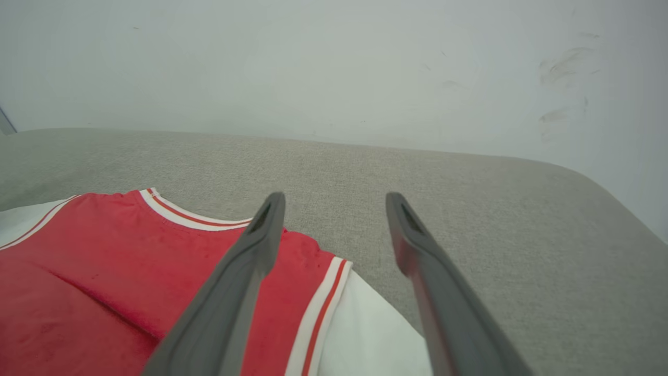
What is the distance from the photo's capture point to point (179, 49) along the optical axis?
52.6cm

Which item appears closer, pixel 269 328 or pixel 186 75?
pixel 269 328

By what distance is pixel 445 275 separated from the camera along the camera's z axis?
7.0 cm

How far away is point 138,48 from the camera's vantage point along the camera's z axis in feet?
1.77

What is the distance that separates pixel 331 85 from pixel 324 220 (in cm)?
36.2

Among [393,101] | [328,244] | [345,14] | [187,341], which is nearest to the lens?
[187,341]

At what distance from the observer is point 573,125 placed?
483 mm

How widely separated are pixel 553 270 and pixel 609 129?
0.48 meters

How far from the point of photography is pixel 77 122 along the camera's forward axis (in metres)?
0.68

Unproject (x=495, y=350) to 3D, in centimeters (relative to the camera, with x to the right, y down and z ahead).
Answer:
(3.5, 3.6, 5.3)

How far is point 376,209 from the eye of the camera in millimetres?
266

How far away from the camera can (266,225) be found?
8.8cm

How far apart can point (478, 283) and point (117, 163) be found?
0.45 m

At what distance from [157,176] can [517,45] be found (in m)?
0.60

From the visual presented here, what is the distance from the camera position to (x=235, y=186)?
0.29 meters

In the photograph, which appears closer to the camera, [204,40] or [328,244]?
[328,244]

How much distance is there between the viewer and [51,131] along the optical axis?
1.517 feet

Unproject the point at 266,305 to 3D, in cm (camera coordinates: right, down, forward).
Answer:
(-4.5, 8.3, 17.4)

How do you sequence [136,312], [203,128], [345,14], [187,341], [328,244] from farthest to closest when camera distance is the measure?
[203,128]
[345,14]
[328,244]
[136,312]
[187,341]

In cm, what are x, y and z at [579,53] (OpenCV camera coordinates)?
(42.8, -22.9, 41.7)

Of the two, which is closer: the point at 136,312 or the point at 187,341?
the point at 187,341

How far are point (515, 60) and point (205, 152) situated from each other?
1.795 feet

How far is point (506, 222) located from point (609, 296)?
0.315 feet
